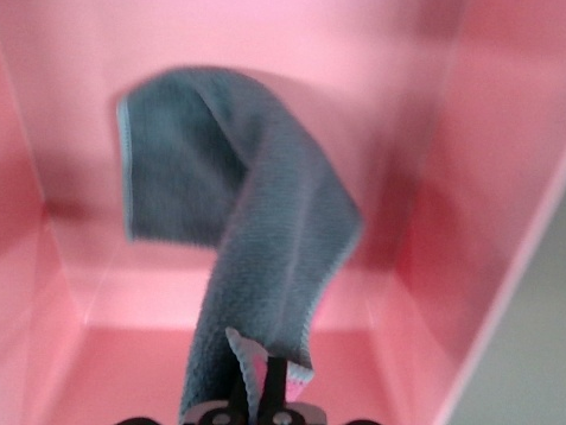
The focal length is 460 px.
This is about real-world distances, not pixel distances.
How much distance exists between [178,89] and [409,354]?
0.680 feet

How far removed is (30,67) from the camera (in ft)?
0.750

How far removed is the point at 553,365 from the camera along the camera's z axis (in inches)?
15.34

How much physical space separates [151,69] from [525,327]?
0.331m

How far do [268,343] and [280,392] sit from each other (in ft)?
0.162

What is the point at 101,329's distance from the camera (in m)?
0.339

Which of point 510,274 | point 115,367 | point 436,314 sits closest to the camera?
point 510,274

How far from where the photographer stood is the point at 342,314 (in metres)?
0.343

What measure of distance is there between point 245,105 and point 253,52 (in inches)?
1.07

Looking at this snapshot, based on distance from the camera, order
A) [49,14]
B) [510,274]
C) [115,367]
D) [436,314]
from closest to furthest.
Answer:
[510,274]
[49,14]
[436,314]
[115,367]

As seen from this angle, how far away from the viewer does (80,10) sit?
215 millimetres

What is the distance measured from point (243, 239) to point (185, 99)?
8.7cm

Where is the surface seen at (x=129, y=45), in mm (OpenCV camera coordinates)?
(-74, -81, 225)

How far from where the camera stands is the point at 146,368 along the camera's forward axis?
317mm

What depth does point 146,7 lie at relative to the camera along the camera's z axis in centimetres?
21.5

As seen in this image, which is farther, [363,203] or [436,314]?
[363,203]

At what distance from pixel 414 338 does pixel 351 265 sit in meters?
0.065

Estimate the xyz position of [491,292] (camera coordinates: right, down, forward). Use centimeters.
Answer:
(9.0, 3.5, 19.4)

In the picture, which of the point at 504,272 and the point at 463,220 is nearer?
the point at 504,272

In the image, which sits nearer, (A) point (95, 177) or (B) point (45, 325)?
(A) point (95, 177)

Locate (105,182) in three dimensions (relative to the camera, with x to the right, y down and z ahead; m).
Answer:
(-0.103, -0.017, 0.268)

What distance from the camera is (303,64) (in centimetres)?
23.3

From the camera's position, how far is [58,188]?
269 millimetres
